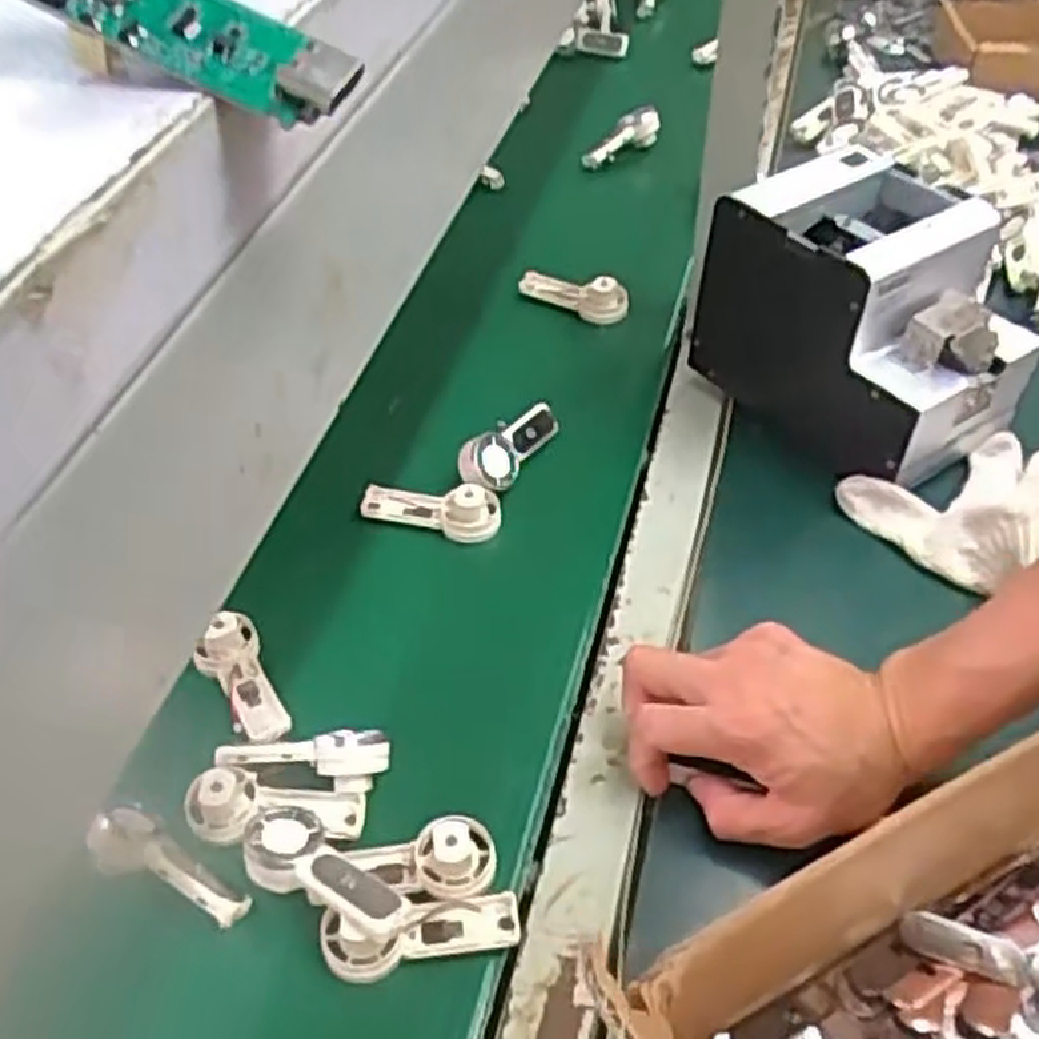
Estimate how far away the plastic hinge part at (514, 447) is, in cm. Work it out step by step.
Endpoints: (460, 479), (559, 425)
Physical span ~ 7.7 cm
Span in the image = sqrt((559 - 460)**2 + (479 - 425)**2) = 113 px
Focal length ~ 1060 px
Depth = focal length * physical span / span in the image = 1060 * 7.7 / 113 = 72.2 cm
